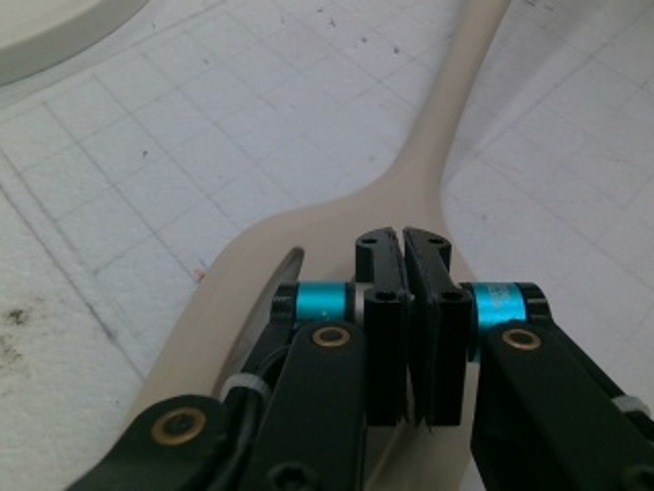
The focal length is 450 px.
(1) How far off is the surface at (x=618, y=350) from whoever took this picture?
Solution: Approximately 12.1 cm
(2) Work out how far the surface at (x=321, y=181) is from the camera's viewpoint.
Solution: Approximately 14.8 cm
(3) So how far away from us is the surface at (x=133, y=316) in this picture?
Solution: Approximately 12.7 cm
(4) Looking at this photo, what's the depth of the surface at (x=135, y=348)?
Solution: Approximately 12.3 cm
